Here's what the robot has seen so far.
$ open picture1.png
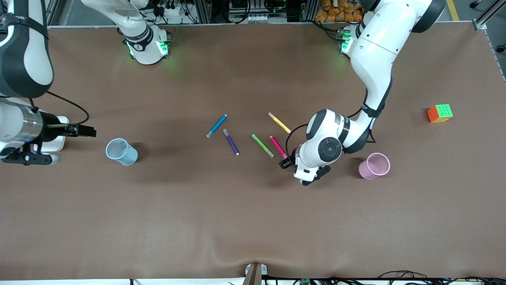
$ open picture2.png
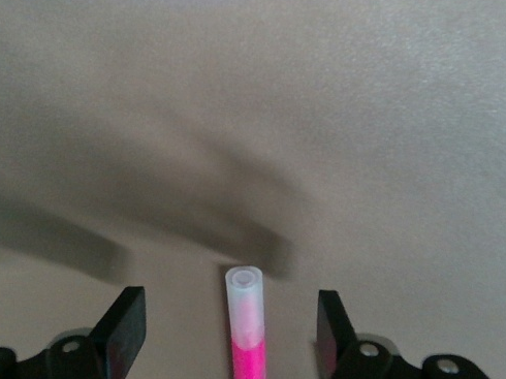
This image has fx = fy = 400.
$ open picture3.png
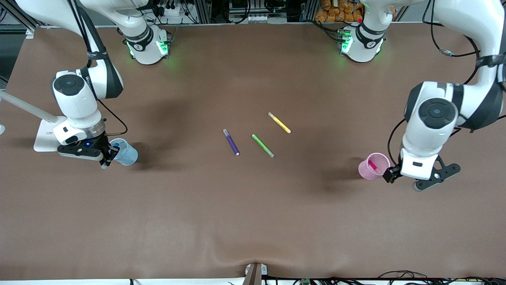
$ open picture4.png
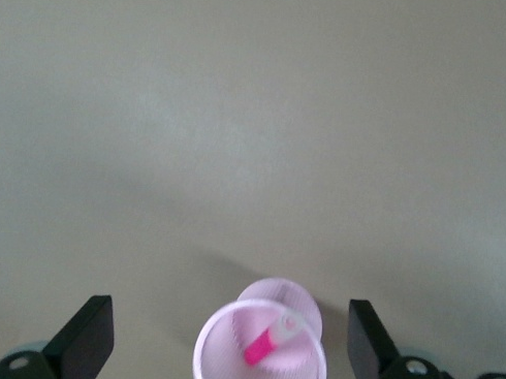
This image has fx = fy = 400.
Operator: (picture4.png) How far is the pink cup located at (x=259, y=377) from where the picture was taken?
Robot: approx. 12.9 inches
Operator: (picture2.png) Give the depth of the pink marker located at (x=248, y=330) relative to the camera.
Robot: approx. 6.9 inches
